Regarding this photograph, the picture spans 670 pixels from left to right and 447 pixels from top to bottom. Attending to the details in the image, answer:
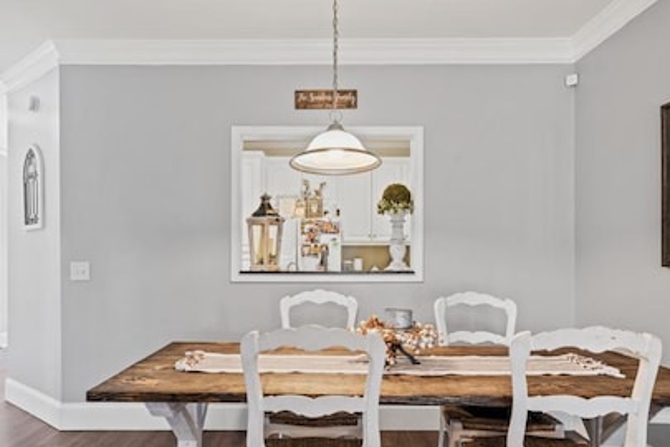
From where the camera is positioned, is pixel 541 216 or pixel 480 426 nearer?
pixel 480 426

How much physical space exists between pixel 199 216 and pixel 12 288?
1.63m

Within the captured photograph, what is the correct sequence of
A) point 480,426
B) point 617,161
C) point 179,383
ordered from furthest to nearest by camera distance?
point 617,161, point 480,426, point 179,383

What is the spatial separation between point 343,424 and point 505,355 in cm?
81

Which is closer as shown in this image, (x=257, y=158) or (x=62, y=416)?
(x=62, y=416)

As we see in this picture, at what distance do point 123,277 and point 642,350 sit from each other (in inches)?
118

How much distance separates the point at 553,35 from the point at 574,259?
1.46 meters

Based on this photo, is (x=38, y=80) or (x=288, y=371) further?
(x=38, y=80)

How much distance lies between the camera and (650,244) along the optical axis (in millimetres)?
2804

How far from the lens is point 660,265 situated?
2.71m

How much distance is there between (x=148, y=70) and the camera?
3.53 meters

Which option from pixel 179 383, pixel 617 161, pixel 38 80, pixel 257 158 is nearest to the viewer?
pixel 179 383

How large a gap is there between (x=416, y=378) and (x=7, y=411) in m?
3.37

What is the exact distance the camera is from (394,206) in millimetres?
3679

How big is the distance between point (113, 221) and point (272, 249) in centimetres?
108

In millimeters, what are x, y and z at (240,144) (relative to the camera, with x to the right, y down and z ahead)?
(-640, -521, 3534)

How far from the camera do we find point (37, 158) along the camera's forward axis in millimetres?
3600

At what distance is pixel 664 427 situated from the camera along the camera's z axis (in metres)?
2.67

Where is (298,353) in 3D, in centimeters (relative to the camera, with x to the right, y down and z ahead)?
(-17, 61, 237)

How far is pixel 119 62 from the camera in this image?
3.51 metres

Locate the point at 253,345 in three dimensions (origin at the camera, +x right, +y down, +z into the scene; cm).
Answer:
(-24, 36, 150)

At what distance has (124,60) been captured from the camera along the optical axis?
3513mm

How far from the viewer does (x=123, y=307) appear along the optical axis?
11.2 ft
